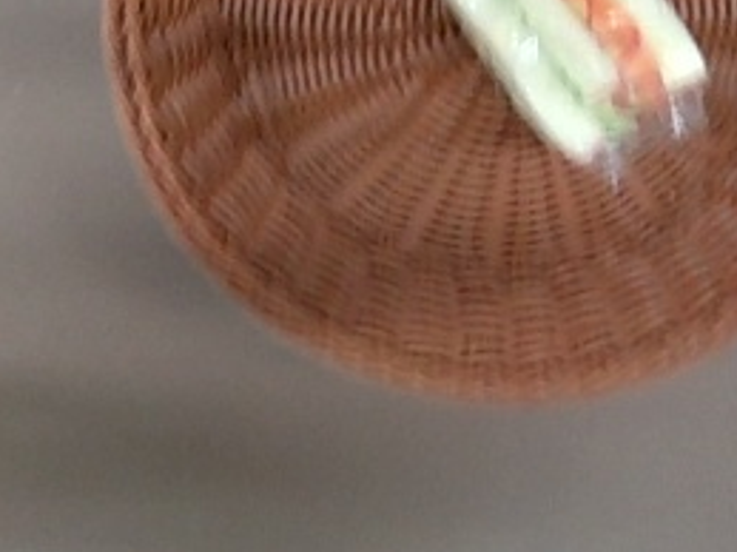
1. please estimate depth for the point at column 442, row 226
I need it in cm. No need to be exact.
46
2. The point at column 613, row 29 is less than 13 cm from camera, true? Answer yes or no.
No
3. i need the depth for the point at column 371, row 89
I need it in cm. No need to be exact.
44
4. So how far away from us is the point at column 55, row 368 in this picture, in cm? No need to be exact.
51
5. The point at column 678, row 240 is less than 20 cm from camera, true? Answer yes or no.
No
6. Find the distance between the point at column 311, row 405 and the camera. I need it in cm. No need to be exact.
51
